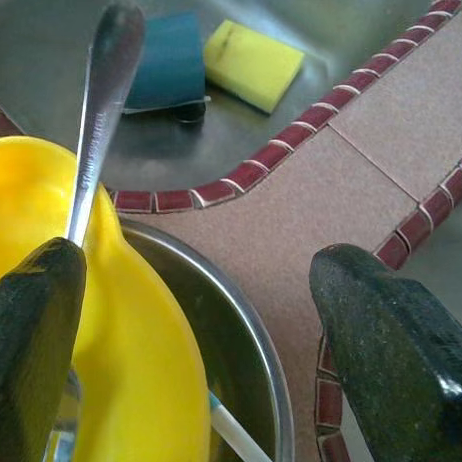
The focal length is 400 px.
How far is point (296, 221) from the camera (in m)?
0.197
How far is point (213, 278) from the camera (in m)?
0.160
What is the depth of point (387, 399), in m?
0.069
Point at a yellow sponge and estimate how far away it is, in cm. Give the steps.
Position in the image: (249, 64)
Opposite edges: (208, 40), (288, 84)
Apparent size = √((288 − 208)² + (84 − 40)²) = 91 px
True size ≈ 9.7 cm
Depth = focal length × true size / apparent size = 400 × 9.7 / 91 = 42.6 cm
